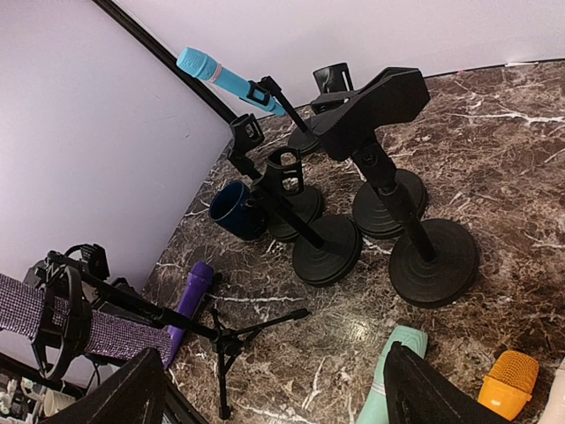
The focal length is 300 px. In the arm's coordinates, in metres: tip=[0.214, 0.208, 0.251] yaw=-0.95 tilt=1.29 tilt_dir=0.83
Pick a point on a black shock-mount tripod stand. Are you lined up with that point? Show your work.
Black shock-mount tripod stand: pixel (85, 271)
Where the gripper would land if lowered straight down: (425, 402)
Offset right in the picture ≈ -0.289 m
Offset up in the picture ≈ 0.142 m
Picture right, in the arm's axes = (cos(yaw), sin(yaw)) = (cos(-0.95), sin(-0.95)) = (0.582, -0.813)
Picture up, in the arm's axes = (-sin(yaw), cos(yaw)) = (0.813, 0.582)
Move = offset right × picture right + offset up × picture up = -0.289 × (0.582, -0.813) + 0.142 × (0.813, 0.582) = (-0.053, 0.318) m
Target = tip + move = (0.214, 0.208) + (-0.053, 0.318) = (0.161, 0.526) m
Length of the move = √((-0.053)² + 0.318²) = 0.322 m
Lined up (within 0.02 m)? 0.322 ≥ 0.02, so no
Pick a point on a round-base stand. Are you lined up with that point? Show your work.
Round-base stand: pixel (428, 284)
Where the gripper would land if lowered straight down: (425, 402)
Offset right in the picture ≈ 0.035 m
Offset up in the picture ≈ 0.119 m
Picture right, in the arm's axes = (cos(yaw), sin(yaw)) = (cos(-0.95), sin(-0.95)) = (0.582, -0.813)
Picture up, in the arm's axes = (-sin(yaw), cos(yaw)) = (0.813, 0.582)
Move = offset right × picture right + offset up × picture up = 0.035 × (0.582, -0.813) + 0.119 × (0.813, 0.582) = (0.117, 0.041) m
Target = tip + move = (0.214, 0.208) + (0.117, 0.041) = (0.331, 0.249) m
Length of the move = √(0.117² + 0.041²) = 0.124 m
Lined up (within 0.02 m)? 0.124 ≥ 0.02, so no
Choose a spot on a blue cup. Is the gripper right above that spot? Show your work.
Blue cup: pixel (234, 211)
Where the gripper would land if lowered straight down: (425, 402)
Offset right in the picture ≈ -0.212 m
Offset up in the picture ≈ 0.330 m
Picture right, in the arm's axes = (cos(yaw), sin(yaw)) = (cos(-0.95), sin(-0.95)) = (0.582, -0.813)
Picture up, in the arm's axes = (-sin(yaw), cos(yaw)) = (0.813, 0.582)
Move = offset right × picture right + offset up × picture up = -0.212 × (0.582, -0.813) + 0.330 × (0.813, 0.582) = (0.145, 0.364) m
Target = tip + move = (0.214, 0.208) + (0.145, 0.364) = (0.359, 0.572) m
Length of the move = √(0.145² + 0.364²) = 0.392 m
Lined up (within 0.02 m)? 0.392 ≥ 0.02, so no
